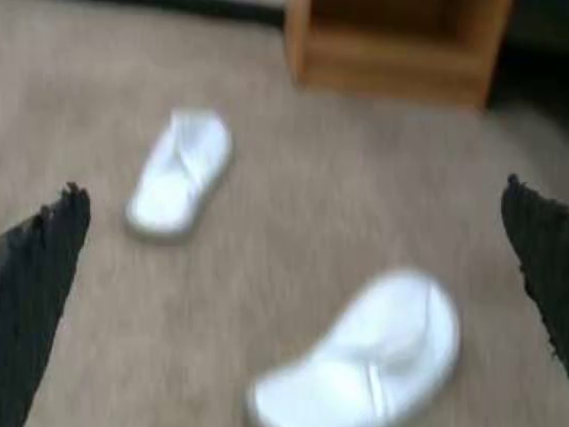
> Tell me the distance from the camera to the spot at (488, 30).
About 1035 millimeters
> Report the depth value at the spot at (379, 234).
About 694 millimeters
> Looking at this photo, would you say the spot at (424, 132) is nearer to the camera than the spot at (343, 193)? Yes or no?
No
> how far is it the spot at (159, 193) to the spot at (379, 234)
About 293 millimeters
> Need depth of the spot at (186, 278) from the camera.
About 572 millimeters
> Where along the depth axis is the spot at (159, 193), counting from the camera?
About 645 millimeters
> What is the distance between the camera and the spot at (173, 219)?
About 610 millimeters
